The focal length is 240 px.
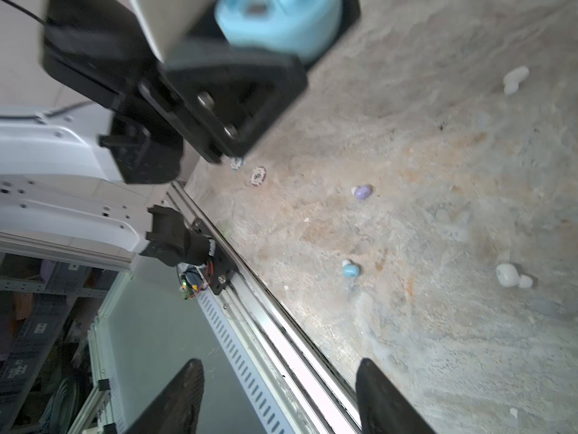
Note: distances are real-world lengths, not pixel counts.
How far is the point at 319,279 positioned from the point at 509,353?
0.212m

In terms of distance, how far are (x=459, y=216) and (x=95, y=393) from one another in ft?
2.894

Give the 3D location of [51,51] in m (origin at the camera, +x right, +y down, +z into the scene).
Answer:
(-0.165, -0.107, 0.166)

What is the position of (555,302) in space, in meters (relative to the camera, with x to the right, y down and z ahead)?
(0.243, 0.074, 0.233)

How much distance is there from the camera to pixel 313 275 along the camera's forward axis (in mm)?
375

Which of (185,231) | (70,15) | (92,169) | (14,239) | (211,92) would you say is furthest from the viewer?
(14,239)

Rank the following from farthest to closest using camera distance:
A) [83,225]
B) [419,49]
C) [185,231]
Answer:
1. [185,231]
2. [419,49]
3. [83,225]

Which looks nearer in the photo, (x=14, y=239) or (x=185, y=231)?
(x=185, y=231)

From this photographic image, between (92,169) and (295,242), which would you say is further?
(295,242)

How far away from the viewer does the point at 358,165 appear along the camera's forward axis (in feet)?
1.286

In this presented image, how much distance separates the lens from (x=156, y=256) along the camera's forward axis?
0.414 meters

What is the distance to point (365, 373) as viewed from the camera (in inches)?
3.24

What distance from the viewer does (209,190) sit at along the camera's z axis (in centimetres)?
60.9

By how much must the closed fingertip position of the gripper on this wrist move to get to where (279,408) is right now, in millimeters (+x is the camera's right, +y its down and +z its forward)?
(-7, 201, 242)

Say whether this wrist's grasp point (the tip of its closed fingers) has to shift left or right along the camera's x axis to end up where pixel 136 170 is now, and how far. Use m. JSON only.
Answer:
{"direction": "left", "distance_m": 0.151}

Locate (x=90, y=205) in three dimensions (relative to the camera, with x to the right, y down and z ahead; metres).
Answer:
(-0.291, -0.015, 0.340)

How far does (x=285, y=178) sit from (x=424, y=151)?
0.231 m

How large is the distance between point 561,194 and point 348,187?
0.219 m

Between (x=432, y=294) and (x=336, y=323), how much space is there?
0.123 meters

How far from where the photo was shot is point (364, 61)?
44.8cm

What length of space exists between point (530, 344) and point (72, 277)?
2.262m

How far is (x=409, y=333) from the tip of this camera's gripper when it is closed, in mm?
253

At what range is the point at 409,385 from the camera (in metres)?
0.268

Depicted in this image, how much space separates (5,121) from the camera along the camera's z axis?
210 millimetres

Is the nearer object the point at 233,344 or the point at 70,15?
the point at 70,15

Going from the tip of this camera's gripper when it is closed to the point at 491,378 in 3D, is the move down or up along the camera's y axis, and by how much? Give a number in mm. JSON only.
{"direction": "down", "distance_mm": 89}

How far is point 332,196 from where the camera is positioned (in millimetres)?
400
